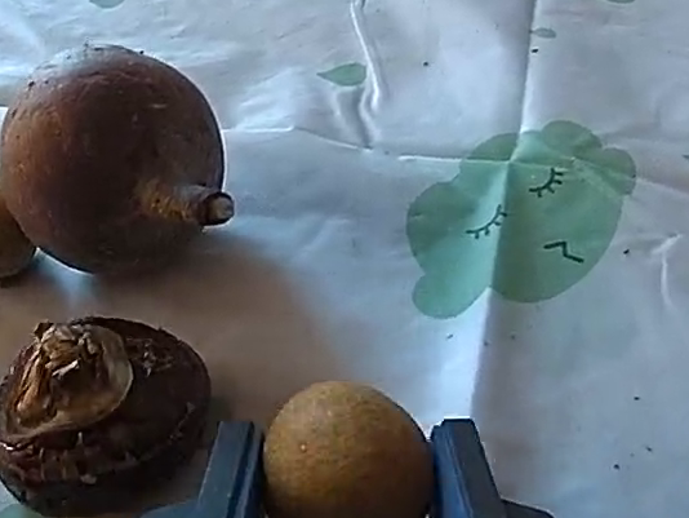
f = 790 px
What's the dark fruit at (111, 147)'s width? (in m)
About 0.046m, judging by the image.
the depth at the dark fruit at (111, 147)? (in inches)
Its depth is about 5.6in.
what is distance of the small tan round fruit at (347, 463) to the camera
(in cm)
That's 10.4cm.
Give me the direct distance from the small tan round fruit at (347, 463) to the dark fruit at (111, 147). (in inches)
Somewhere around 2.9in.
